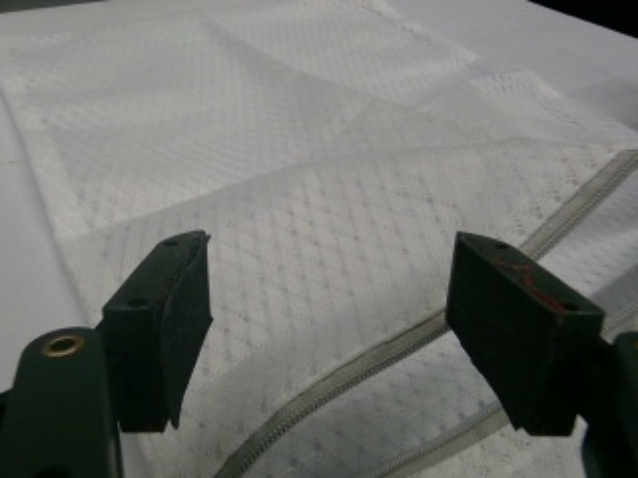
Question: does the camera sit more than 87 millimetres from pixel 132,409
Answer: no

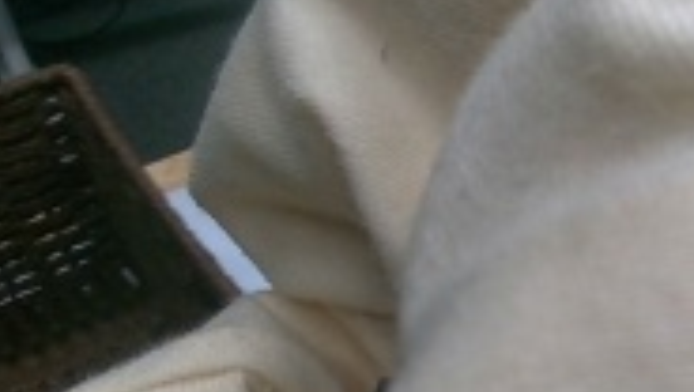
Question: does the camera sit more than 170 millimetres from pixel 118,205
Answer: yes

